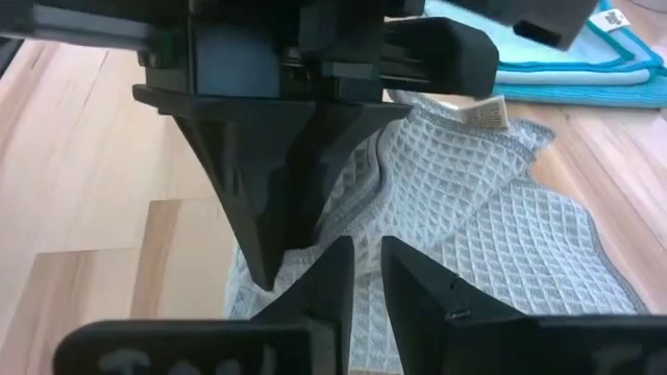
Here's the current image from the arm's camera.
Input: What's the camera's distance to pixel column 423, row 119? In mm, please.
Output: The camera is 179 mm from pixel column 423, row 119.
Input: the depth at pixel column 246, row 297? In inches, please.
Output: I'd say 5.8 in.
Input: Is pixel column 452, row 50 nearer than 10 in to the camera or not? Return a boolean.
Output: True
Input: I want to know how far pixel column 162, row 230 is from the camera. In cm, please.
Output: Estimated at 16.6 cm.
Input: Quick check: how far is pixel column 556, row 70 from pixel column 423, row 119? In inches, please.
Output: My estimate is 6.6 in.
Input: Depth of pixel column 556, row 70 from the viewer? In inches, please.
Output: That's 10.5 in.
